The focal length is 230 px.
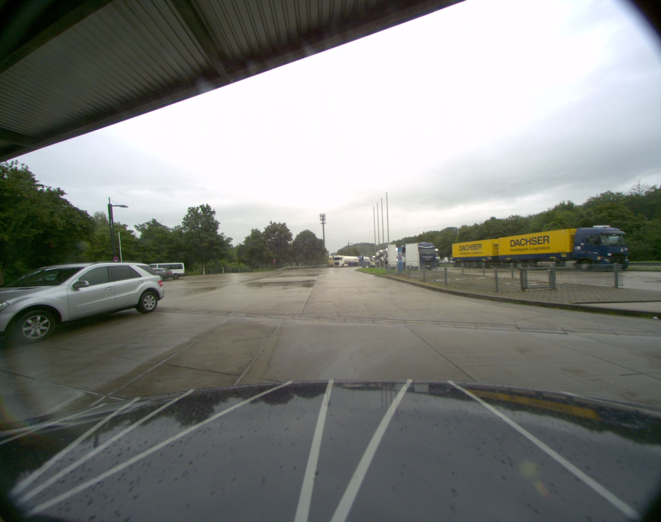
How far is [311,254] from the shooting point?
6674 cm

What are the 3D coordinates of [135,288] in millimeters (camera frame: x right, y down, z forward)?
(-6239, 792, 7358)

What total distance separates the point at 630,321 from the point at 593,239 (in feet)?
71.8

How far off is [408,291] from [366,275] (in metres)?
13.6

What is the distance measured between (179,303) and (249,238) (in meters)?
47.0

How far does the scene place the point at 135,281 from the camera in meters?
7.49

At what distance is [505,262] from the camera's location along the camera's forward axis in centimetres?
2856

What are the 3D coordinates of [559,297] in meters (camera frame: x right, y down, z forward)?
(7.81, 1.16, 7.94)

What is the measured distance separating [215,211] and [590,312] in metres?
50.1

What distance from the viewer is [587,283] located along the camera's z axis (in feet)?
31.9

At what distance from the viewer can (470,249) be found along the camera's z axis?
34122mm

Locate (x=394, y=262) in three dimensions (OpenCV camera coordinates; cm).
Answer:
(652, -15, 2433)

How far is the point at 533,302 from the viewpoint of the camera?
7479 mm

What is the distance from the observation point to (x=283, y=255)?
59302 mm

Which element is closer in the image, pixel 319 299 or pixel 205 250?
pixel 319 299

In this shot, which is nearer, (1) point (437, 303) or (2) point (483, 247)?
(1) point (437, 303)

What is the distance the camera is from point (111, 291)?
658 centimetres

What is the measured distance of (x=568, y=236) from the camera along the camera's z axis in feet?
71.1

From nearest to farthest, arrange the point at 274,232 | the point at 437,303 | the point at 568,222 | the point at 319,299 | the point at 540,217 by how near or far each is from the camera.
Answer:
the point at 437,303
the point at 319,299
the point at 568,222
the point at 540,217
the point at 274,232

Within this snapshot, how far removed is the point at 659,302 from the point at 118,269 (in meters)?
16.3

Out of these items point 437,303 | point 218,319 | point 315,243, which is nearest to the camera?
point 218,319

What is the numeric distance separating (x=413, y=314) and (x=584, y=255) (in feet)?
79.3

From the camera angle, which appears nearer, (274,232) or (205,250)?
(205,250)
